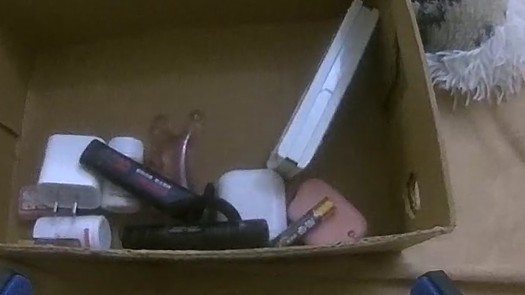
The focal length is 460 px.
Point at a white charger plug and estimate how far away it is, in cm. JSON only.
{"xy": [68, 172], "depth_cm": 27.2}
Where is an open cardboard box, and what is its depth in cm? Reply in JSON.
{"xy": [428, 108], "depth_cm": 19.0}
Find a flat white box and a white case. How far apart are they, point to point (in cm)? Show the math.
Flat white box: at (328, 89), depth ~ 26.0 cm
White case: at (254, 192), depth ~ 26.9 cm
Difference in the image plane ~ 7.4 cm
Depth difference = 26.9 - 26.0 = 0.9 cm
Straight-line distance = sqrt(difference in the image plane**2 + depth difference**2) = sqrt(7.4**2 + 0.9**2) = 7.5 cm
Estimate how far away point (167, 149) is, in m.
0.304
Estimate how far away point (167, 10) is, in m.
0.316
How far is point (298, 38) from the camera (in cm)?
32.2
